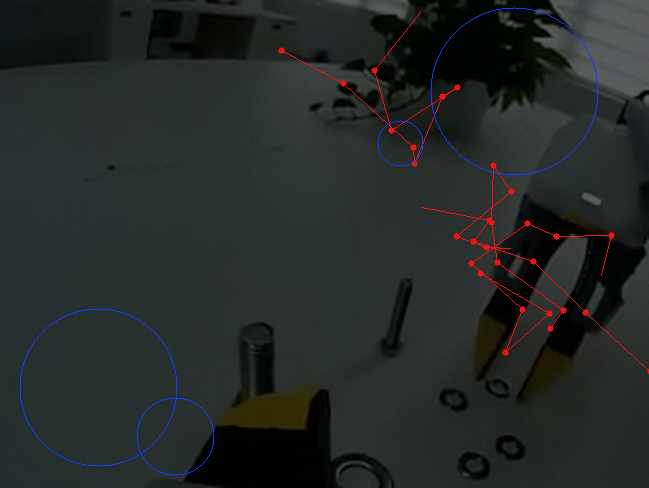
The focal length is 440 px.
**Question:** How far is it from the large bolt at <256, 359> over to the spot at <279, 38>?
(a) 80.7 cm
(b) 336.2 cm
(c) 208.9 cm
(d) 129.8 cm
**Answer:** (b) 336.2 cm

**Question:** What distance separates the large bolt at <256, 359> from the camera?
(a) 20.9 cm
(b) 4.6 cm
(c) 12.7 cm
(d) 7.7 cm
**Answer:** (a) 20.9 cm

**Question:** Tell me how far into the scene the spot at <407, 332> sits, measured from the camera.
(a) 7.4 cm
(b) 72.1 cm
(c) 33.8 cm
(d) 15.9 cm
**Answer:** (c) 33.8 cm

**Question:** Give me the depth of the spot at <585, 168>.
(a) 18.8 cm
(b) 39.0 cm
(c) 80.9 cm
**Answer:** (a) 18.8 cm

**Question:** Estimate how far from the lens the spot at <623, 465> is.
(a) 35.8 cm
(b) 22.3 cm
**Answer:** (b) 22.3 cm

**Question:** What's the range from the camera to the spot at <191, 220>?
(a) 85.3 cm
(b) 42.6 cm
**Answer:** (b) 42.6 cm

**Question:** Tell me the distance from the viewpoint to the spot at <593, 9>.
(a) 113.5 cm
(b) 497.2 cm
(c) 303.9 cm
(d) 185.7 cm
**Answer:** (d) 185.7 cm

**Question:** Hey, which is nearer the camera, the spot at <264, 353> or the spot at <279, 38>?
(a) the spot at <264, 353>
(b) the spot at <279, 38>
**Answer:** (a) the spot at <264, 353>

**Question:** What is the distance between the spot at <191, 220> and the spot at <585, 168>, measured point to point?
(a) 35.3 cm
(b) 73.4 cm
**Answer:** (a) 35.3 cm

